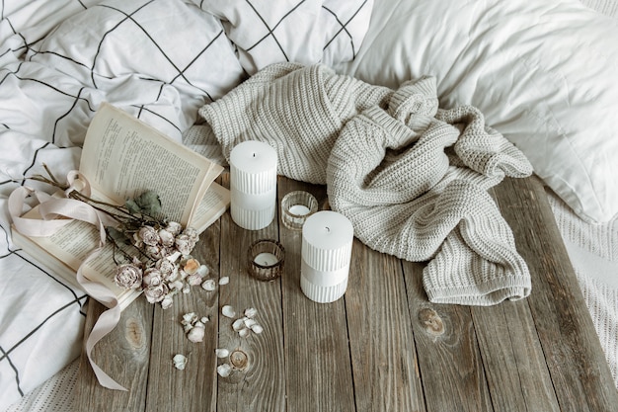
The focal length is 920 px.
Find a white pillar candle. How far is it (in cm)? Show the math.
Position in the image: (326, 256)
Opposite edges: (321, 302), (330, 210)
Size in pixels = √((330 − 321)² + (302 − 210)²) = 92 px
Physical size ≈ 11.8 cm
Distance from the camera = focal length × physical size / size in pixels = 920 × 11.8 / 92 = 118.0 cm
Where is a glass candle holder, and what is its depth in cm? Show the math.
Position in the image: (266, 259)
Opposite edges: (263, 280), (269, 239)
Size in pixels = √((269 − 263)² + (280 − 239)²) = 41 px
Physical size ≈ 5.7 cm
Distance from the camera = focal length × physical size / size in pixels = 920 × 5.7 / 41 = 127.9 cm
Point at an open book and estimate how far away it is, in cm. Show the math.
Position in the image: (126, 178)
Opposite edges: (41, 263), (188, 148)
Size in pixels = √((188 − 41)² + (263 − 148)²) = 187 px
Physical size ≈ 25.6 cm
Distance from the camera = focal length × physical size / size in pixels = 920 × 25.6 / 187 = 125.9 cm
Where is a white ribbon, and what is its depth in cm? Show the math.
Position in the image: (56, 221)
Opposite edges: (46, 194), (125, 389)
Size in pixels = √((125 − 46)² + (389 − 194)²) = 210 px
Physical size ≈ 28.4 cm
Distance from the camera = focal length × physical size / size in pixels = 920 × 28.4 / 210 = 124.4 cm
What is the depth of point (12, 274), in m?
1.22
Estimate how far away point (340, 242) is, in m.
1.16
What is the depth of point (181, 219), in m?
1.26
